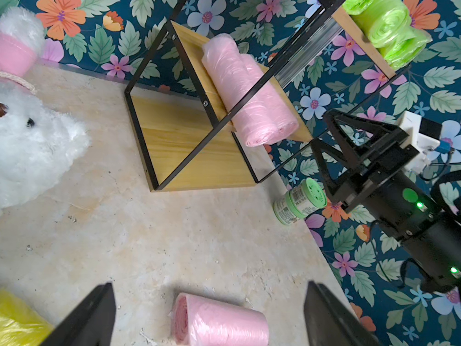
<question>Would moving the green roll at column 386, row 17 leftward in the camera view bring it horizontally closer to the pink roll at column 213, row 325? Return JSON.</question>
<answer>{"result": "yes"}</answer>
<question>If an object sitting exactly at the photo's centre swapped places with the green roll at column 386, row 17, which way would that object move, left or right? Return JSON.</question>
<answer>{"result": "right"}</answer>
